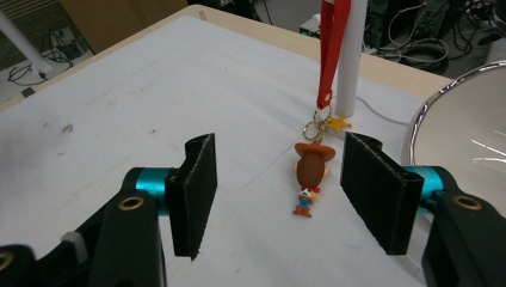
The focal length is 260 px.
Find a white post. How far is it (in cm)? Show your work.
Pixel: (346, 77)
Edge pixels: (340, 56), (359, 59)
Size in pixels = sqrt((359 - 340)**2 + (59 - 56)**2) = 19 px
Actual size ~ 1.7 cm
Depth = focal length * actual size / size in pixels = 260 * 1.7 / 19 = 23.3 cm
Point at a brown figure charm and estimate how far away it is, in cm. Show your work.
Pixel: (316, 153)
Edge pixels: (311, 217), (315, 143)
Size in pixels = sqrt((315 - 311)**2 + (217 - 143)**2) = 74 px
Actual size ~ 6.9 cm
Depth = focal length * actual size / size in pixels = 260 * 6.9 / 74 = 24.2 cm
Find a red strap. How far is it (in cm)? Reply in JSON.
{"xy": [334, 37], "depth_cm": 21.7}
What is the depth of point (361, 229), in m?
0.222
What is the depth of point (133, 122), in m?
0.377
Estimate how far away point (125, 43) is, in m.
0.611
